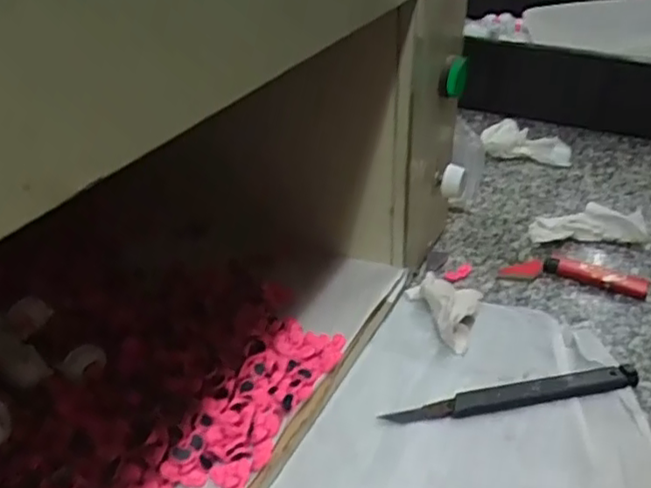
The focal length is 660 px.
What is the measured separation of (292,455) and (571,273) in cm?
29.5

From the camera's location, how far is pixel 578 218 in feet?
2.008

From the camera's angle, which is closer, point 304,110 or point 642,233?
point 304,110

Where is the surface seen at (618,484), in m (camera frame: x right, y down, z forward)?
(0.159, 0.131, 0.357)

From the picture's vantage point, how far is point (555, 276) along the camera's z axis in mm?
539

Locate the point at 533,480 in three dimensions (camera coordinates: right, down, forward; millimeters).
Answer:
(112, 127, 354)

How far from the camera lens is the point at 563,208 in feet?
2.225

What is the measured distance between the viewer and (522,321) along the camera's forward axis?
47.6cm

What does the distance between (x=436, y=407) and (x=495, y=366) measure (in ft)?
0.222

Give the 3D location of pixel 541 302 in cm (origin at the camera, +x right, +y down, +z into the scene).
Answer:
(16.7, 4.5, 50.9)

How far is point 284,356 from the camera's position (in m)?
0.405

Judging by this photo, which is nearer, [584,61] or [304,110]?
[304,110]

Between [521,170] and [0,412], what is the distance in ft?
1.967

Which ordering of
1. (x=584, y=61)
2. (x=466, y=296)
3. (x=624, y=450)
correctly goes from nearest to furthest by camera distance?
(x=624, y=450) < (x=466, y=296) < (x=584, y=61)

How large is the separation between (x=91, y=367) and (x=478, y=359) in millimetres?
248

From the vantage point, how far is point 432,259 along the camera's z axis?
0.542 meters

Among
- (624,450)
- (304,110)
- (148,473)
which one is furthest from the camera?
(304,110)

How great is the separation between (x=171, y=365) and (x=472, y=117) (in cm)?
68.8

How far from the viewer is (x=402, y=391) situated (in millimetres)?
418

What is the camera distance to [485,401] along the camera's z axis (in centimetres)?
39.8

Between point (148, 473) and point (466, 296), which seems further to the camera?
point (466, 296)

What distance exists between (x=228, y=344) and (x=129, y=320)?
7.0 cm

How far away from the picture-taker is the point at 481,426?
0.388 metres
